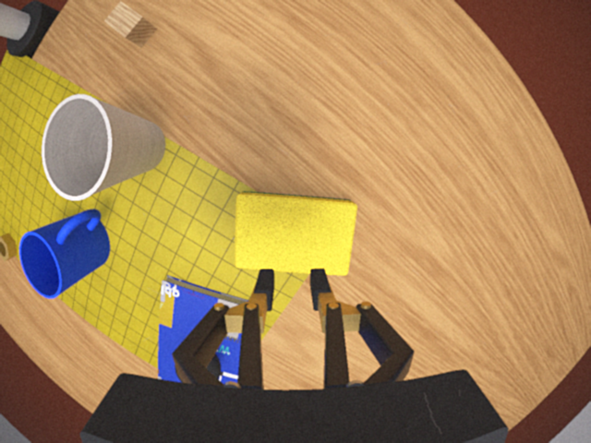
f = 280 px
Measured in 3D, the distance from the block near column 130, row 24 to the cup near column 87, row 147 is 0.13 m.
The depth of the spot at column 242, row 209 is 0.25 m.
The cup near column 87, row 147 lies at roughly 0.20 m from the camera.
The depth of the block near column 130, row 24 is 0.20 m.
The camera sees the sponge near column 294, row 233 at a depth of 0.26 m.
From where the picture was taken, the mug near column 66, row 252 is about 0.21 m away.
